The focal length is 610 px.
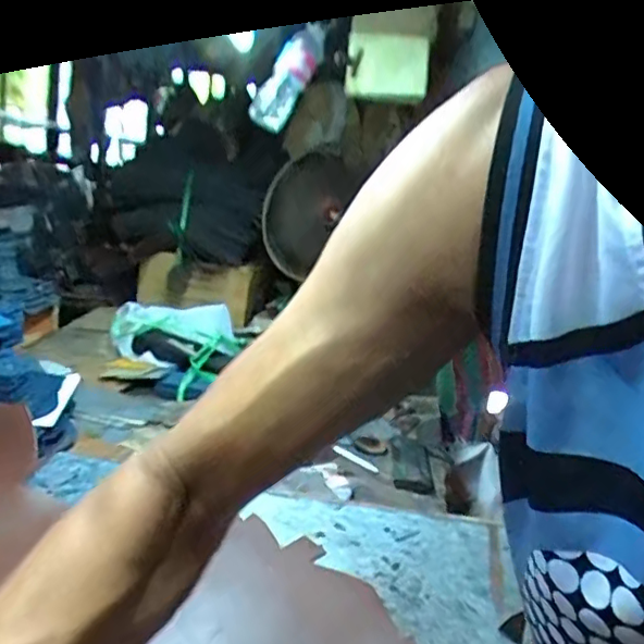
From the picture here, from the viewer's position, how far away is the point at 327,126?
1.55 m

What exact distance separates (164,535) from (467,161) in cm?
23.4

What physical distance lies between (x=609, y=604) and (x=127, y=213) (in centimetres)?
154.3

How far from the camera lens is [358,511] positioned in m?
0.71

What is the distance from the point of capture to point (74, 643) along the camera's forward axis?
27.7cm

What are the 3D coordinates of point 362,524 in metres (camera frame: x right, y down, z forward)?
(0.046, 0.228, 0.687)

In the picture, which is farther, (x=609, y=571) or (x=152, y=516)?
(x=152, y=516)

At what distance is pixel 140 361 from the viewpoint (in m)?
1.18

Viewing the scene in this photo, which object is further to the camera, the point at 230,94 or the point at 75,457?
the point at 230,94

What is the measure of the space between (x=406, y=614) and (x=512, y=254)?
1.372 ft

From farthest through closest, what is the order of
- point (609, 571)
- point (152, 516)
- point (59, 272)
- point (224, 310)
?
point (59, 272)
point (224, 310)
point (152, 516)
point (609, 571)

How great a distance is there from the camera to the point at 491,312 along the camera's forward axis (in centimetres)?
27.4

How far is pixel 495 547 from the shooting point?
25.97 inches

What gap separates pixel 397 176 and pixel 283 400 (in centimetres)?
12.0

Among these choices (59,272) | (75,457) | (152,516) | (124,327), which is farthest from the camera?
(59,272)

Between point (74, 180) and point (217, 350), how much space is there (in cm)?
90.9

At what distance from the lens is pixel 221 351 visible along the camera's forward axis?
1.20 meters

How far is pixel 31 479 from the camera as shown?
701 mm

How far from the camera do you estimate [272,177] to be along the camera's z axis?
1374mm

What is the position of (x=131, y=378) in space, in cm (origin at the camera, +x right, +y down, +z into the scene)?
(-35.2, 10.3, 112.9)

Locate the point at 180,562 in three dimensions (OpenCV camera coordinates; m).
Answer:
(-0.076, 0.129, 0.327)

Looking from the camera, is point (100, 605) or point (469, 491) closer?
point (100, 605)

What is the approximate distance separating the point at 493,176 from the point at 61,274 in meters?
1.53
